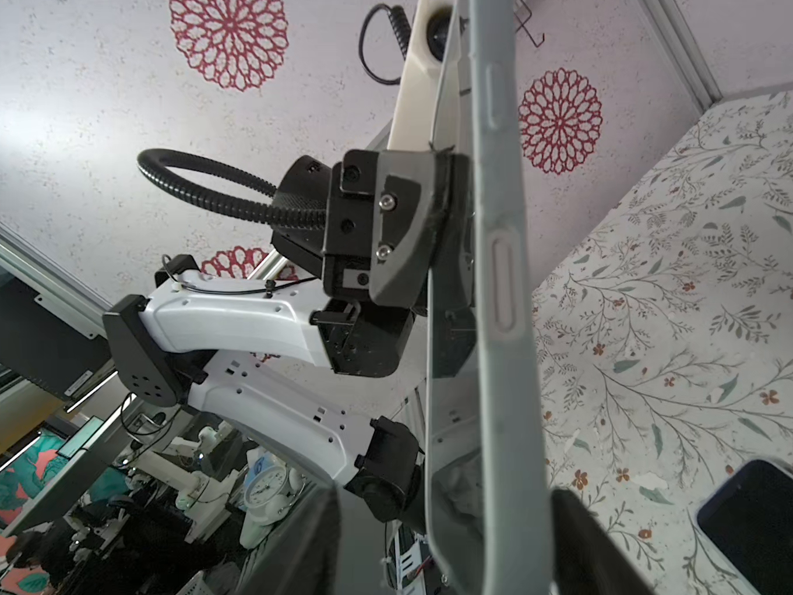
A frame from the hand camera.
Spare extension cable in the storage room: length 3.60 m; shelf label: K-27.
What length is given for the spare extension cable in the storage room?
The spare extension cable is listed as 3.60 m long.
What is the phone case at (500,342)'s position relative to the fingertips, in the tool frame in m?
Right by 0.009 metres, then up by 0.052 metres, then back by 0.008 metres.
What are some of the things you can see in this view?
I can see a white and black robot arm, a pale phone case, a dark phone, a black coiled cable and patterned surfaces.
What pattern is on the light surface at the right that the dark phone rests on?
It has a botanical print of thin branches, leaves and small flowers.
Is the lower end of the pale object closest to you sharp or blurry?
Blurry and out of focus
